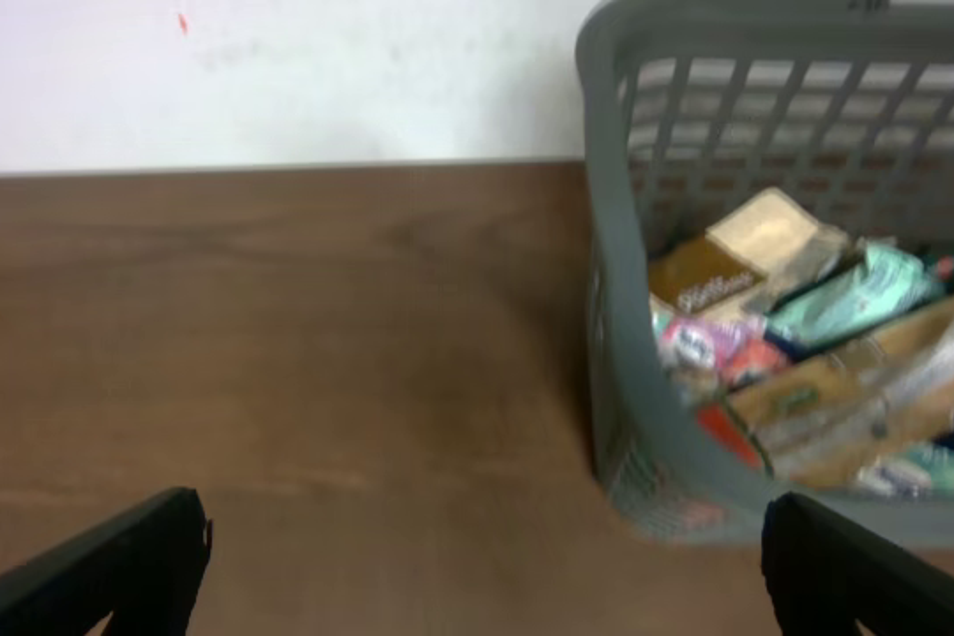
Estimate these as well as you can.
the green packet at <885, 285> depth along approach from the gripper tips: 286 millimetres.
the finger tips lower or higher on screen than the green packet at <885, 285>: Lower.
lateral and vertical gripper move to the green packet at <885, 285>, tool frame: Right: 273 millimetres, then down: 77 millimetres.
